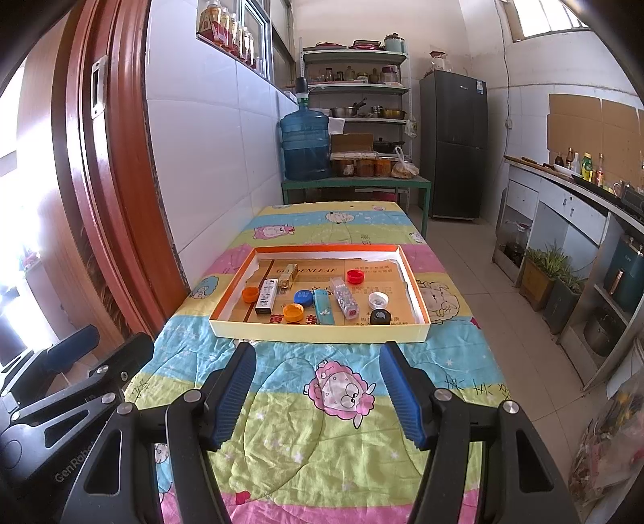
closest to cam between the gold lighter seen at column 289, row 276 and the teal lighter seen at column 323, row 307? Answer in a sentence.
Depth-wise, of the gold lighter seen at column 289, row 276 and the teal lighter seen at column 323, row 307, the nearer is the teal lighter.
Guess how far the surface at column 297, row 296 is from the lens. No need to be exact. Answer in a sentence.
The photo places the surface at column 297, row 296 at a depth of 38 cm.
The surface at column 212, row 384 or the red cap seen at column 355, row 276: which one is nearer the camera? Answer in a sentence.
Of the surface at column 212, row 384 and the red cap seen at column 355, row 276, nearest the camera position is the surface at column 212, row 384.
